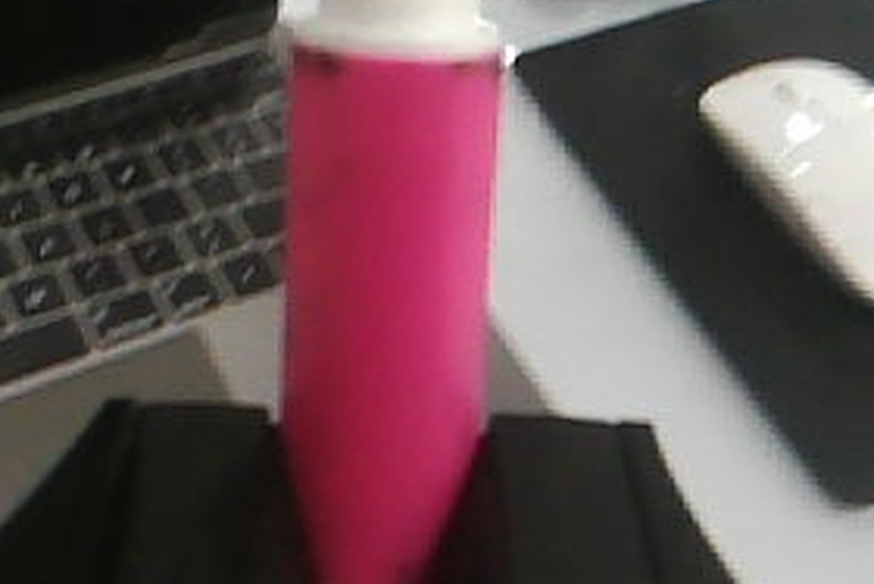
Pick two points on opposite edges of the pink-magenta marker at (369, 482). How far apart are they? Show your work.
True size ≈ 1.2 cm
Edge pixels: (294, 480), (460, 486)
Size in the image = √((460 − 294)² + (486 − 480)²) = 166 px
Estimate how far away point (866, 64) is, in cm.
57.9
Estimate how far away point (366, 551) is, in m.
0.108
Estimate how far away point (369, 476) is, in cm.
10.6
